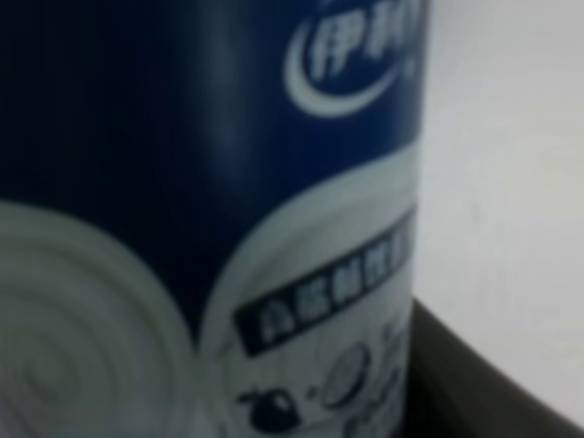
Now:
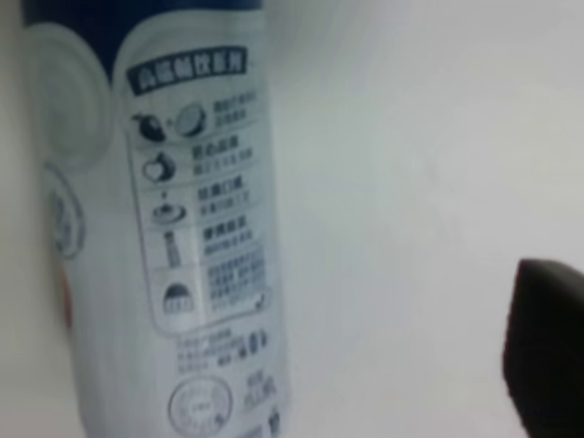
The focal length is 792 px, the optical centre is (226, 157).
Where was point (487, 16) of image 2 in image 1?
[538, 42]
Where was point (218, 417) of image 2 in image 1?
out of view
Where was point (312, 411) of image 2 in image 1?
out of view
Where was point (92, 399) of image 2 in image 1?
out of view
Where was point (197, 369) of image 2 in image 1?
out of view
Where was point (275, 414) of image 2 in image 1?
out of view
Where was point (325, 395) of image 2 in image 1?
out of view
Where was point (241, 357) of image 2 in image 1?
out of view
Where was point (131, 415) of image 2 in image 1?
out of view
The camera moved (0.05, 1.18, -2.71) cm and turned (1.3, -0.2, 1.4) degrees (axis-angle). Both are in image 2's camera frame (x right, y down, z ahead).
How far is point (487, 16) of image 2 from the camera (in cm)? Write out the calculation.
In image 1: (538, 42)
Lens distortion: small
With the camera's turn undone = (538, 42) rotated by (-1.3, 0.2, -1.4) degrees = (538, 53)
Parallax in x = 538 - 487 = 51 px
Pixels from centre = 538 - 226 = 312 px
Depth = (focal length * move right - pixels from centre * move ahead) / parallax = (792 * 0.05 - 312 * (-2.71)) / 51 = (39.6 - (-845.52)) / 51 = 885.12 / 51 = 17.4 cm
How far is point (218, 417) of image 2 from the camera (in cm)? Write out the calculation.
In image 1: out of view, so can't triangulate
Depth by eye: about 15.8 cm
